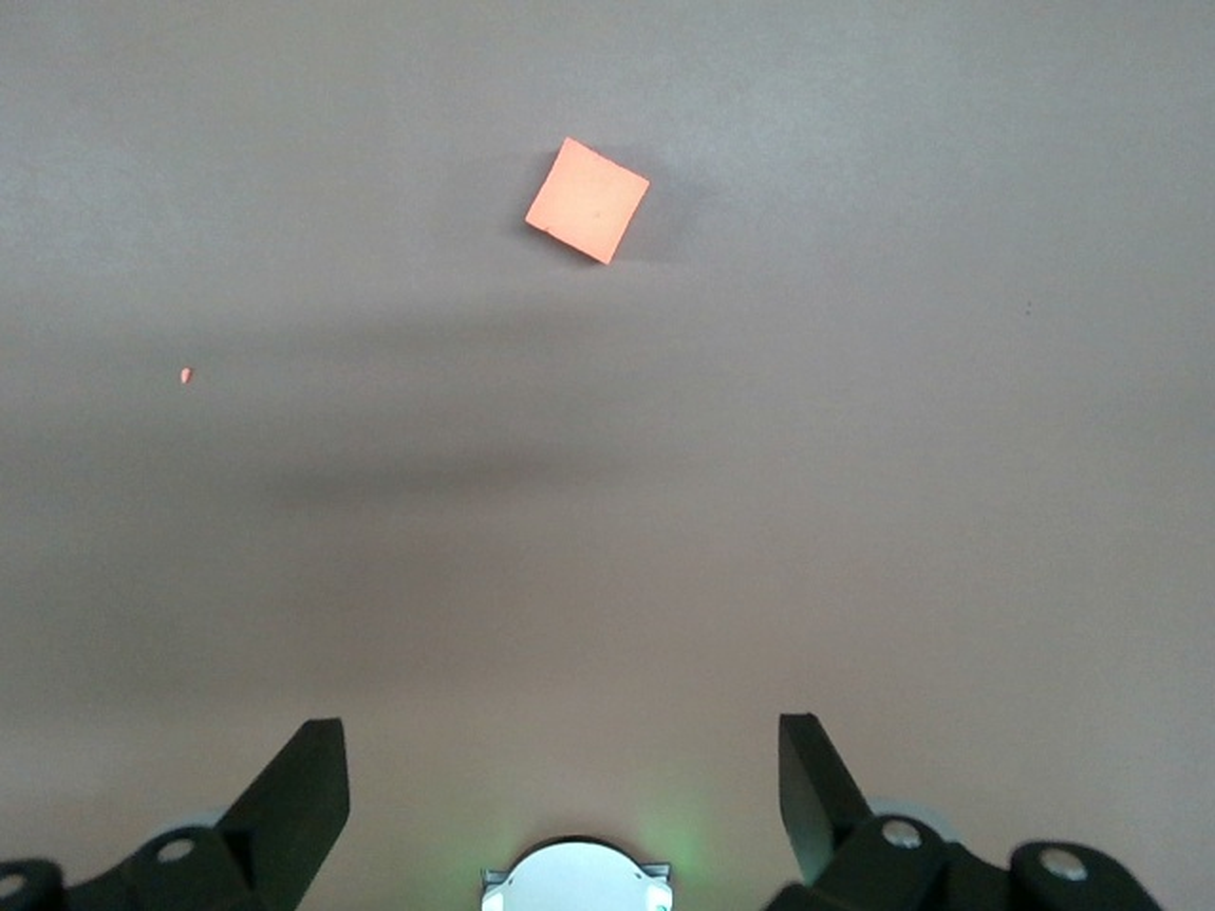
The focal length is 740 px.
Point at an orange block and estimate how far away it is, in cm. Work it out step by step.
Location: (589, 200)
Edges: (566, 242), (607, 161)
Apparent size = sqrt((607 - 566)^2 + (242 - 161)^2) = 91 px
Actual size: about 5.8 cm
Depth = focal length * actual size / apparent size = 740 * 5.8 / 91 = 47.2 cm
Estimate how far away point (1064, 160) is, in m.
0.52
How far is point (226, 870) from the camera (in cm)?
9.9
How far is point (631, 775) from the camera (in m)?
0.68
